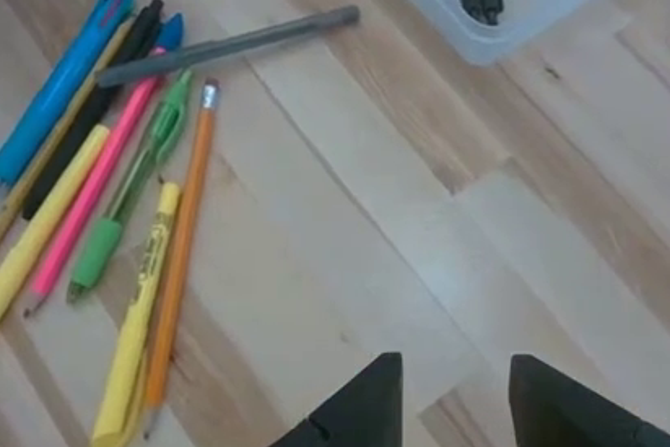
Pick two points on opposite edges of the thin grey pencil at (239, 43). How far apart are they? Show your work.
Real size: about 14.9 cm
Endpoints: (96, 80), (357, 13)
Size in the image = sqrt((357 - 96)^2 + (80 - 13)^2) = 269 px
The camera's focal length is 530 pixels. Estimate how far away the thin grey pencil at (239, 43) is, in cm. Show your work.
Distance = focal length * real size / size in the image = 530 * 14.9 / 269 = 29.4 cm
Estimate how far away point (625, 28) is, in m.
0.336
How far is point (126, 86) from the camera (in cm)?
29.0
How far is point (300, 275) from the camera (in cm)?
27.0
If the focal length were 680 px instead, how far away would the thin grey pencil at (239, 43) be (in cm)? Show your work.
Distance = focal length * real size / size in the image = 680 * 14.9 / 269 = 37.7 cm
